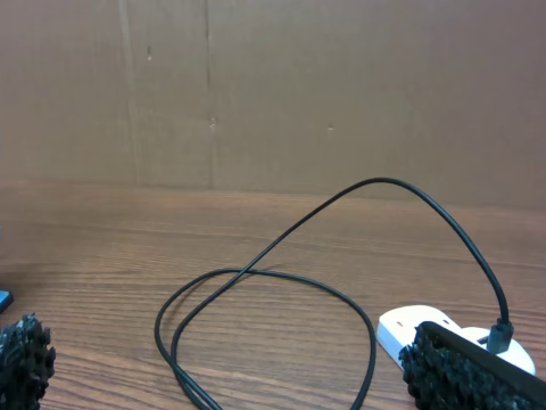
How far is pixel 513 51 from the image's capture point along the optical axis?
52.5 centimetres

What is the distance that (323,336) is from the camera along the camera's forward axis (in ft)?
1.14

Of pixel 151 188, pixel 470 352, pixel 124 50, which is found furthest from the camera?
pixel 151 188

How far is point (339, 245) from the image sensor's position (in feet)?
1.62

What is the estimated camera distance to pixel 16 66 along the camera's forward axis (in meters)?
0.60

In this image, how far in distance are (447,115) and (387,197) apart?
0.488ft

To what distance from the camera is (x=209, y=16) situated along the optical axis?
542 mm

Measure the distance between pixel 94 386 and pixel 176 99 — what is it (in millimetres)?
449

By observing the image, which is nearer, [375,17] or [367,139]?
[375,17]

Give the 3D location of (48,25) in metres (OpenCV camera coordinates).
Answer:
(-0.370, -0.297, 0.569)

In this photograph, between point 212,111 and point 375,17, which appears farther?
point 212,111

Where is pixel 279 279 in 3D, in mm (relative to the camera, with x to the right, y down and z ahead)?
(6, 84, 423)

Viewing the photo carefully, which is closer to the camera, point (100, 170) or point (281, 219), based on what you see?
point (281, 219)

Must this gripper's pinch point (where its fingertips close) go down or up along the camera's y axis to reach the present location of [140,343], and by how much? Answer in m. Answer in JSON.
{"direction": "down", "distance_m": 0.093}

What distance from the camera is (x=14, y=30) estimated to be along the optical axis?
57.7 cm

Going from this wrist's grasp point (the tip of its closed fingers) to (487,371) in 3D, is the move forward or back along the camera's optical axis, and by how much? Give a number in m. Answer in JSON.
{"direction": "back", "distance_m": 0.022}

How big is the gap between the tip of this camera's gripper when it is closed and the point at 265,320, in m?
0.28

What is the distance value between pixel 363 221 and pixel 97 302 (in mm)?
372

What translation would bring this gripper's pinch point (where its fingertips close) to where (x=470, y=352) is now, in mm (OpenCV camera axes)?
(50, -5, -15)

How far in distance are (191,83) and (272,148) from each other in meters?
0.17

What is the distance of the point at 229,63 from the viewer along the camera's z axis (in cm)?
56.6

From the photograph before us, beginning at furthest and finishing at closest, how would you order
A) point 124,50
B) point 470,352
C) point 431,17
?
point 124,50, point 431,17, point 470,352

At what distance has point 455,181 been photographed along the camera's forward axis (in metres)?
0.60

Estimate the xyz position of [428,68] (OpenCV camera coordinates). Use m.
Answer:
(0.217, -0.192, 0.543)

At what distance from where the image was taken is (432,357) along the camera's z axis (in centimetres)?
9.0

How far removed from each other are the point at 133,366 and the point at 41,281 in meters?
0.18

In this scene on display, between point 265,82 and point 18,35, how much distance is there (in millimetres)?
430
